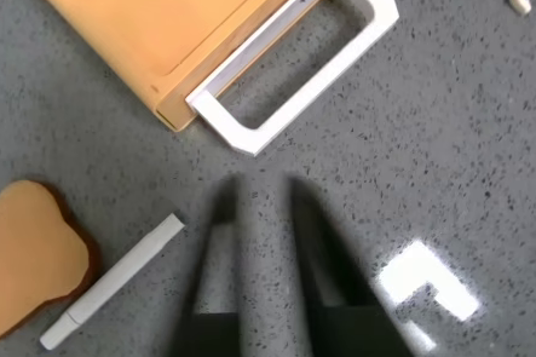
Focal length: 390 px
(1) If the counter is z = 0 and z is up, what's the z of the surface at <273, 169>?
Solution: about 0 cm
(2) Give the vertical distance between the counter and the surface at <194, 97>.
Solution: about 5 cm
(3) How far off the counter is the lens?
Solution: about 30 cm
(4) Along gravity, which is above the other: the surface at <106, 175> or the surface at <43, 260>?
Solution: the surface at <43, 260>
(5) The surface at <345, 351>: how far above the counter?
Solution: about 23 cm
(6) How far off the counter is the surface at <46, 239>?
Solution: about 2 cm
